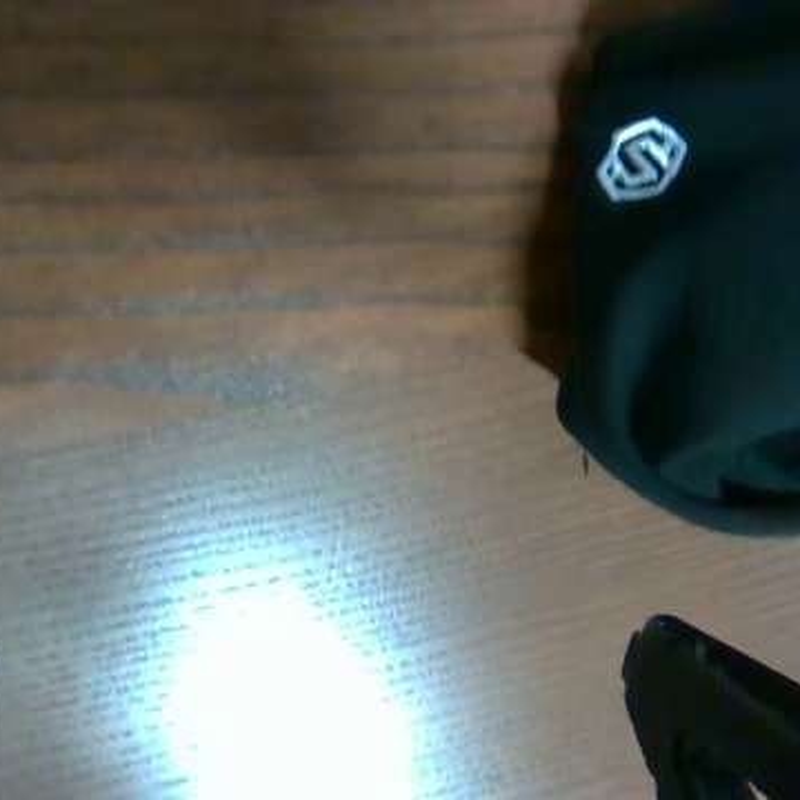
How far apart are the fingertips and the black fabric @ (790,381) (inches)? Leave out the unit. 4.7
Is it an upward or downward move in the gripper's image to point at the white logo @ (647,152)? up
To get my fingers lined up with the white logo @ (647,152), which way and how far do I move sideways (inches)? right by 3.1
